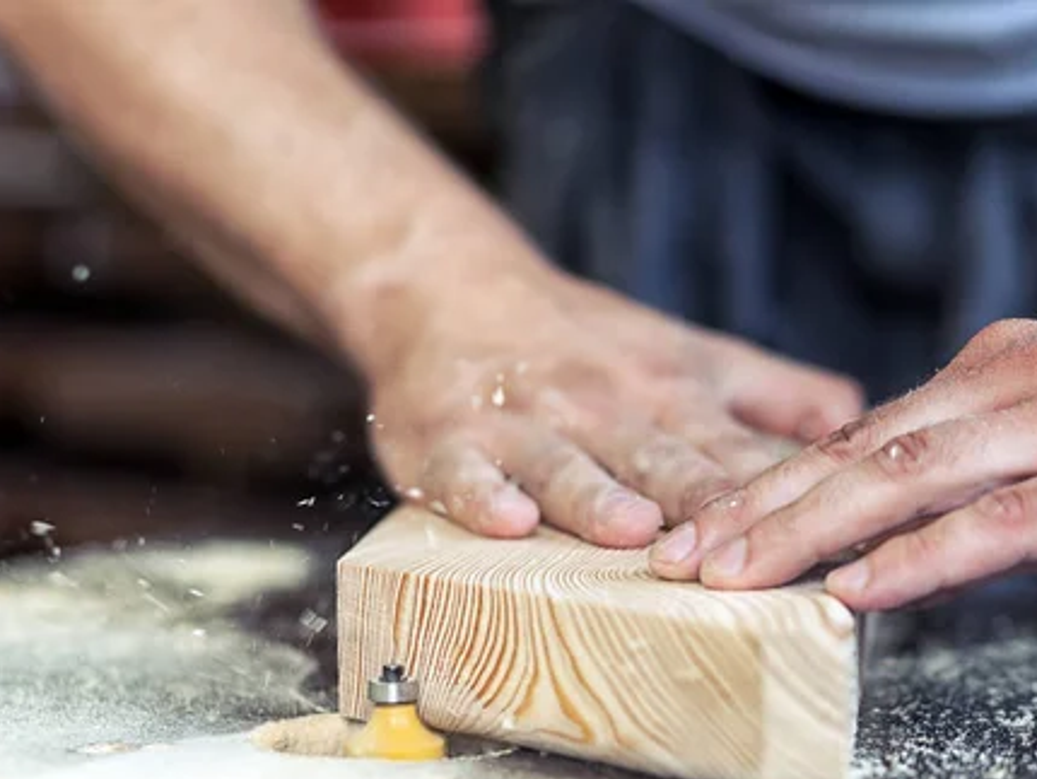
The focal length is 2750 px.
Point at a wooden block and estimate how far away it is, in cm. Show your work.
Pixel: (604, 657)
Edge pixels: (338, 594), (854, 719)
Size in pixels = √((854 − 338)² + (719 − 594)²) = 531 px
Physical size ≈ 13.0 cm
Distance = focal length × physical size ÷ size in pixels = 2750 × 13.0 ÷ 531 = 67.3 cm
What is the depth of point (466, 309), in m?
0.885
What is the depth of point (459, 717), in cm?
69.9
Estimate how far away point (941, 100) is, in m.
0.945
